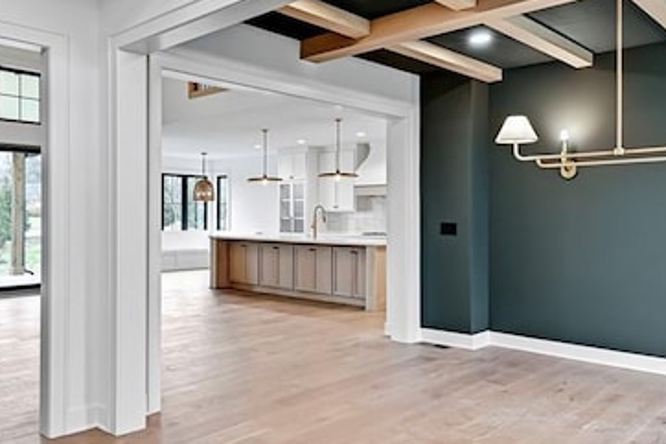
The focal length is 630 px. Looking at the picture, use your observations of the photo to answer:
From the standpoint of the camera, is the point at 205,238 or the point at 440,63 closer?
the point at 440,63

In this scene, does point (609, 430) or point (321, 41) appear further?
point (321, 41)

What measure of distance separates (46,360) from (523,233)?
4238mm

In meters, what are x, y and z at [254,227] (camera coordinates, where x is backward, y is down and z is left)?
(-14.35, 0.12, 1.79)

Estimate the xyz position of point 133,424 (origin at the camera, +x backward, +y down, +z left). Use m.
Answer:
(-3.76, 1.20, 1.19)

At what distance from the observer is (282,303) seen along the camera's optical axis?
893 cm

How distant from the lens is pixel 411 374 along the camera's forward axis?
5081mm

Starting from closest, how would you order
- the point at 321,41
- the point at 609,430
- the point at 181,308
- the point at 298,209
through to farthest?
the point at 609,430
the point at 321,41
the point at 181,308
the point at 298,209

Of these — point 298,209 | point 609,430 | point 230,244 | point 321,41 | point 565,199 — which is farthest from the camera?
point 298,209

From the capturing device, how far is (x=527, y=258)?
236 inches

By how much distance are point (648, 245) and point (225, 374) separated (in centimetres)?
359

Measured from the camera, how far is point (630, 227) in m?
5.39

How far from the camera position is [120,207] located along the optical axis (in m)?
3.70

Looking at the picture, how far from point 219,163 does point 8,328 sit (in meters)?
8.65

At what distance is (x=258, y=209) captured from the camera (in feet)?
46.9

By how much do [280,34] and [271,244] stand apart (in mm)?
5199

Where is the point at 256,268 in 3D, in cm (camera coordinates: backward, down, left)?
(-997, 72, 121)

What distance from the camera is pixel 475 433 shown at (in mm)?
3779

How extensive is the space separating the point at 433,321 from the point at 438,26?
319 cm

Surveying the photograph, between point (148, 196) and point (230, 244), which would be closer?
point (148, 196)

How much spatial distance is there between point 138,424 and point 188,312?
4.37 meters

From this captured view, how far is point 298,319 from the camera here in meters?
7.58

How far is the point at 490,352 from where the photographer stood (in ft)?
19.3
